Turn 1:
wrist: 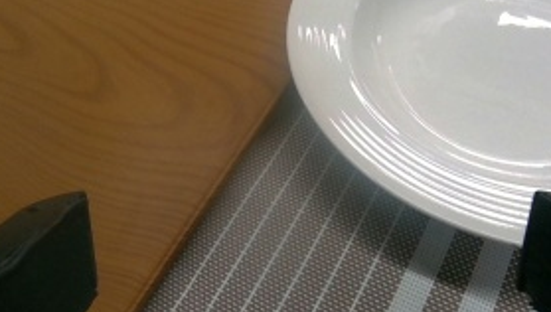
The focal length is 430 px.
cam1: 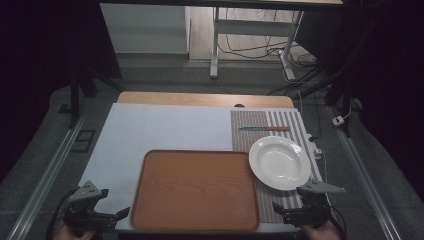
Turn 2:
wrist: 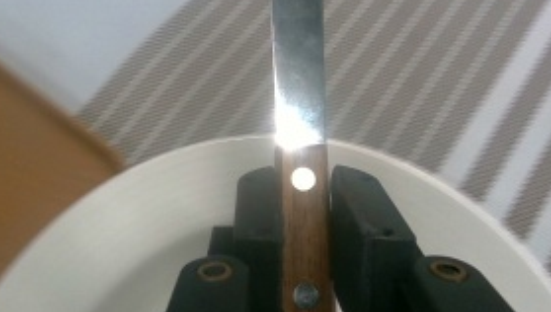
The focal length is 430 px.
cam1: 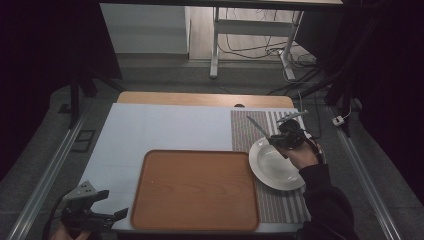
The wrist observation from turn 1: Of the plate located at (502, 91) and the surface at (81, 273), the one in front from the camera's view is the surface at (81, 273).
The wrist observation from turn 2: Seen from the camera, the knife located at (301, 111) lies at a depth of 0.10 meters.
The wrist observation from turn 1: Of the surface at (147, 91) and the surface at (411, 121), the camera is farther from the surface at (147, 91).
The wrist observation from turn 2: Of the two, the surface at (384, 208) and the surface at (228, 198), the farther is the surface at (228, 198).
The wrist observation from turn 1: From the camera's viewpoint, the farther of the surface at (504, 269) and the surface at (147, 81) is the surface at (147, 81).
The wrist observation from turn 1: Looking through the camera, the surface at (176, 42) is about 0.25 meters away.
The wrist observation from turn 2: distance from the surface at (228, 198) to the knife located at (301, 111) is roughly 0.07 meters
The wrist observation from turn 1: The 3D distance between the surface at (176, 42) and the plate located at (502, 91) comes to 0.18 meters.
